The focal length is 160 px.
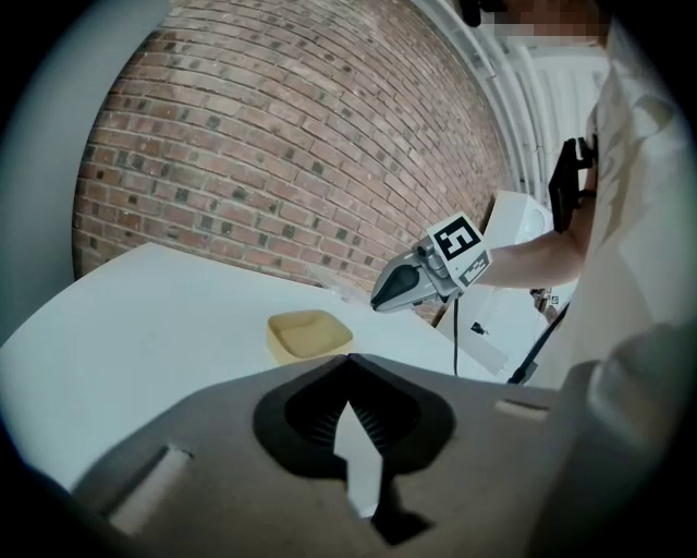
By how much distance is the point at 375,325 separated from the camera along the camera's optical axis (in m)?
0.552

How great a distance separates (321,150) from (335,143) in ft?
0.202

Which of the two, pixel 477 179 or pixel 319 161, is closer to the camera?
pixel 319 161

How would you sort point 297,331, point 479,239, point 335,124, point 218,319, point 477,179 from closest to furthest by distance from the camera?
1. point 479,239
2. point 218,319
3. point 297,331
4. point 335,124
5. point 477,179

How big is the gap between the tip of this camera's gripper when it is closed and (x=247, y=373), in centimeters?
20.0

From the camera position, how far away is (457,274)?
189mm

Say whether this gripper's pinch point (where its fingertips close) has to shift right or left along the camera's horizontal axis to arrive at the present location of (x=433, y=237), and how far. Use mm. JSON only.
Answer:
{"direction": "right", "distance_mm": 117}

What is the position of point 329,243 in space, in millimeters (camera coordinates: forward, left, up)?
(622, 77, 127)

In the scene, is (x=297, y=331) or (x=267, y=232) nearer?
(x=297, y=331)

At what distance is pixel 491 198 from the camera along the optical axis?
3.766 feet

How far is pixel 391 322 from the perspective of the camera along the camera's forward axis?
2.117ft

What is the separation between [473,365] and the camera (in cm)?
52.3

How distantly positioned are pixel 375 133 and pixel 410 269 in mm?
599

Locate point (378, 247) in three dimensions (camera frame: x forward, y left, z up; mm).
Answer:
(743, -134, 132)

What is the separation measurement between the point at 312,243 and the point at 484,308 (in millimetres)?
1338

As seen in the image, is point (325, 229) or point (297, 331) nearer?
point (297, 331)

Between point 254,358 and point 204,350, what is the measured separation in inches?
3.12

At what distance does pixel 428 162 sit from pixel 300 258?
773mm

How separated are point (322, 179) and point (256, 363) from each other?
557 millimetres

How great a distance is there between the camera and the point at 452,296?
0.751 ft

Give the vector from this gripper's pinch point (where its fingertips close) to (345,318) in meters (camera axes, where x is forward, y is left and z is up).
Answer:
(0.399, 0.019, -0.081)

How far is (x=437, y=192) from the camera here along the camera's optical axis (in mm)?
783

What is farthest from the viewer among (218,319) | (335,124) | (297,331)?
(335,124)

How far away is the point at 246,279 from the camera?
44.9 centimetres

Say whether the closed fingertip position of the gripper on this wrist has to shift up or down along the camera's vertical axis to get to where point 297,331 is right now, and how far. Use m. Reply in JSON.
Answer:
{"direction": "down", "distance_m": 0.065}

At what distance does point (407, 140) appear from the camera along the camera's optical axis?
1.911ft

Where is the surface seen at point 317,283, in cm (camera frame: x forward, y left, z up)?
(67.2, 13.2, -3.1)
